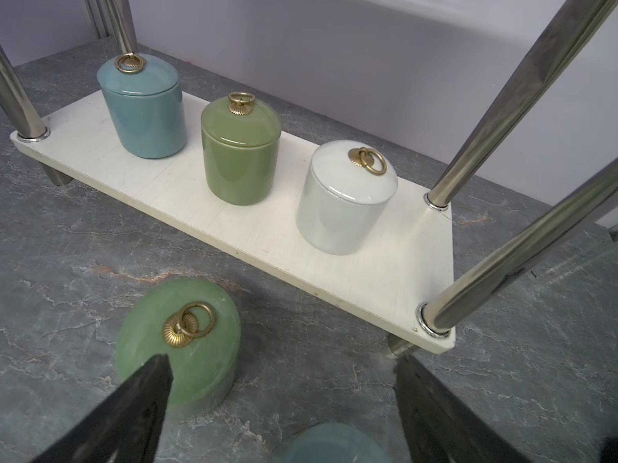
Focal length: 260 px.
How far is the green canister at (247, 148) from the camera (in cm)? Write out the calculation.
Actual size ≈ 6.9 cm
Edge pixels: (203, 148), (278, 148)
Apparent size = 278 − 203 = 75 px
Distance from the camera = focal length × actual size / apparent size = 260 × 6.9 / 75 = 23.9 cm
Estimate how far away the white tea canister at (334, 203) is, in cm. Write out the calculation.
Actual size ≈ 9.8 cm
Edge pixels: (309, 243), (370, 147)
Apparent size = √((370 − 309)² + (243 − 147)²) = 114 px
Distance from the camera = focal length × actual size / apparent size = 260 × 9.8 / 114 = 22.4 cm
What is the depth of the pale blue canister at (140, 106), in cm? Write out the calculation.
Actual size ≈ 7.5 cm
Edge pixels: (111, 117), (181, 92)
Apparent size = √((181 − 111)² + (117 − 92)²) = 74 px
Distance from the camera = focal length × actual size / apparent size = 260 × 7.5 / 74 = 26.4 cm
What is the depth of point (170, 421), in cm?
21.7
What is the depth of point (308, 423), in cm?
23.1
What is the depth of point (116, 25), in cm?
31.9
